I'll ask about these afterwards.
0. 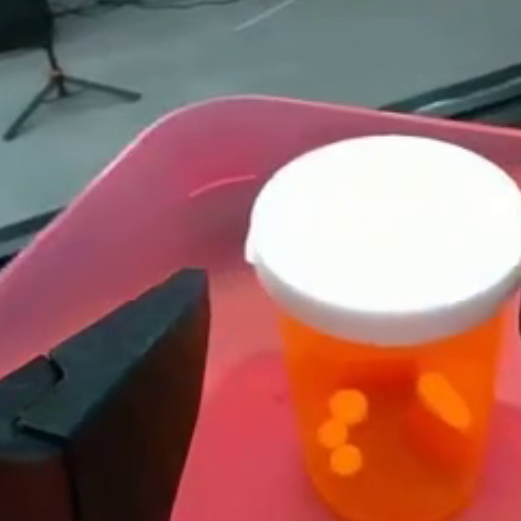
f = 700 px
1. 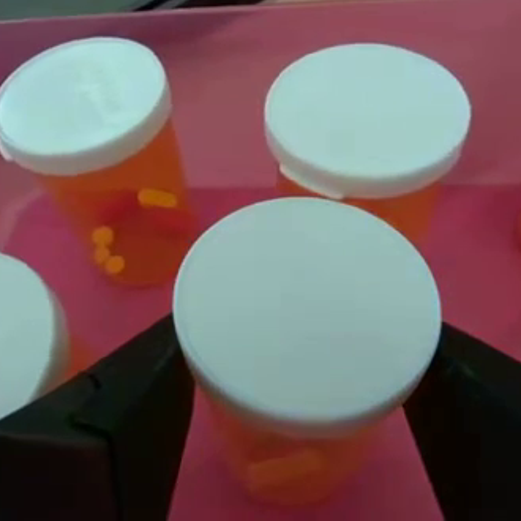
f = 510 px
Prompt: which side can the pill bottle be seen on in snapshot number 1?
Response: left

